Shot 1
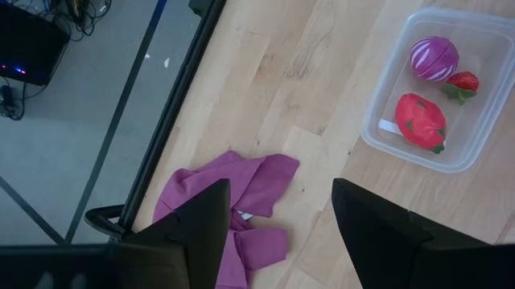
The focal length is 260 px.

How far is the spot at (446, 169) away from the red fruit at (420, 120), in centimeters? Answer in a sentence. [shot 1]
The red fruit at (420, 120) lies at a distance from the spot at (446, 169) of about 6 centimetres.
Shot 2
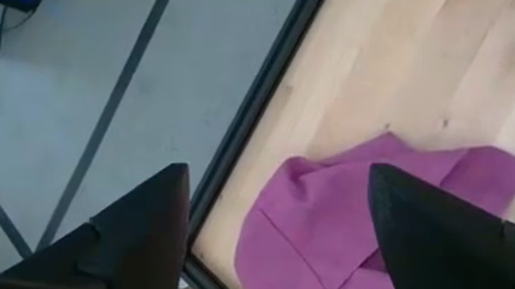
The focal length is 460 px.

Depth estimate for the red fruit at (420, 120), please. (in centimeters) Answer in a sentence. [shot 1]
The camera is separated from the red fruit at (420, 120) by 29 centimetres.
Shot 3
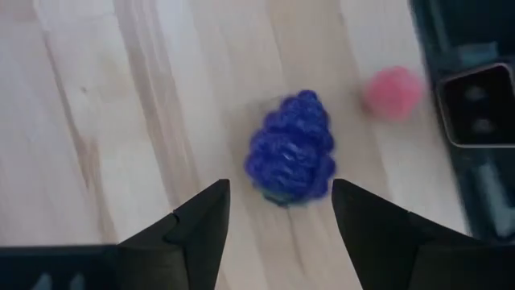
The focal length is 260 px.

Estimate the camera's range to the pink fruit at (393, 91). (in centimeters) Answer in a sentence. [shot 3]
The pink fruit at (393, 91) is at a depth of 14 centimetres.
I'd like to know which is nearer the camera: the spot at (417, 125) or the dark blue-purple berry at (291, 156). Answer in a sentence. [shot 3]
From the camera's viewpoint, the closer of the spot at (417, 125) and the dark blue-purple berry at (291, 156) is the dark blue-purple berry at (291, 156).
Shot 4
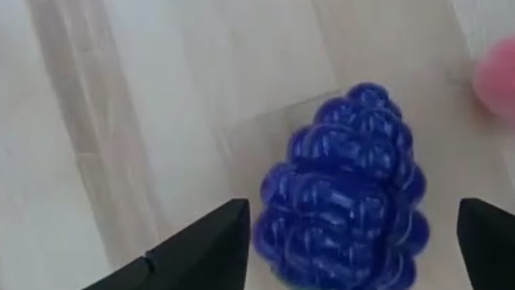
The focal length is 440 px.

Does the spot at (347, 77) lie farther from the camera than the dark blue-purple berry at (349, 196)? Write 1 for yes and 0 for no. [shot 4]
1
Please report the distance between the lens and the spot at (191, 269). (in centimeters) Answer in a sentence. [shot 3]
The range from the camera to the spot at (191, 269) is 6 centimetres.
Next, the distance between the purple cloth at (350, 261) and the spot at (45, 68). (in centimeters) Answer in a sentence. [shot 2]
Between the purple cloth at (350, 261) and the spot at (45, 68), the distance is 213 centimetres.
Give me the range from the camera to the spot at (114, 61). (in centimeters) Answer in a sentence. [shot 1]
The range from the camera to the spot at (114, 61) is 176 centimetres.
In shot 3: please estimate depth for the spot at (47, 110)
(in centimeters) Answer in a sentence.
The spot at (47, 110) appears at a camera distance of 16 centimetres.
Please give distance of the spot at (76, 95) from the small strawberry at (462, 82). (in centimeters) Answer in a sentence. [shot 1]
A string stretched from the spot at (76, 95) to the small strawberry at (462, 82) would measure 226 centimetres.
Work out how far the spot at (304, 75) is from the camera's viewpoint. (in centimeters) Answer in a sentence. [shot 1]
The camera sees the spot at (304, 75) at a depth of 40 centimetres.
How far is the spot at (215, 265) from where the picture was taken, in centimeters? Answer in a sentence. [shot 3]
The range from the camera to the spot at (215, 265) is 9 centimetres.
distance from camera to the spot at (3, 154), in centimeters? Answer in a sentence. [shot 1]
Looking through the camera, the spot at (3, 154) is about 218 centimetres away.
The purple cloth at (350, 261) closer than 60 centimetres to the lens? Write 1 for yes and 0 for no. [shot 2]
1
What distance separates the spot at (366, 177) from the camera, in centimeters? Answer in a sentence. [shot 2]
The spot at (366, 177) lies at roughly 41 centimetres from the camera.
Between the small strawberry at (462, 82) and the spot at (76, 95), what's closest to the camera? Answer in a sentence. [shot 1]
Checking the small strawberry at (462, 82) against the spot at (76, 95), the one with less depth is the small strawberry at (462, 82).
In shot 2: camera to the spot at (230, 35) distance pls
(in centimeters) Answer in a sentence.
The spot at (230, 35) appears at a camera distance of 158 centimetres.
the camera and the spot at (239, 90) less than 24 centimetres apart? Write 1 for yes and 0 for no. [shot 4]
1
